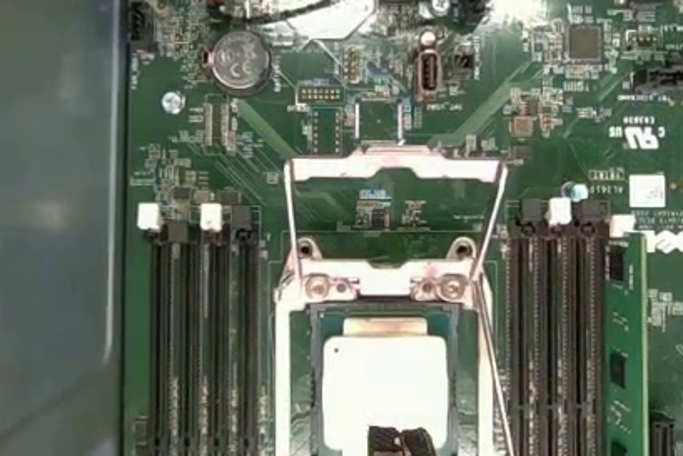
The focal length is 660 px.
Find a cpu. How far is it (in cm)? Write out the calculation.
Pixel: (388, 381)
Opposite edges: (321, 400), (448, 400)
Size in the image = 448 - 321 = 127 px
Actual size ~ 4.3 cm
Depth = focal length * actual size / size in the image = 660 * 4.3 / 127 = 22.3 cm
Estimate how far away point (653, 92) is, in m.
0.24
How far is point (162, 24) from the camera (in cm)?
23.5
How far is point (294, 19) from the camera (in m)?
0.24
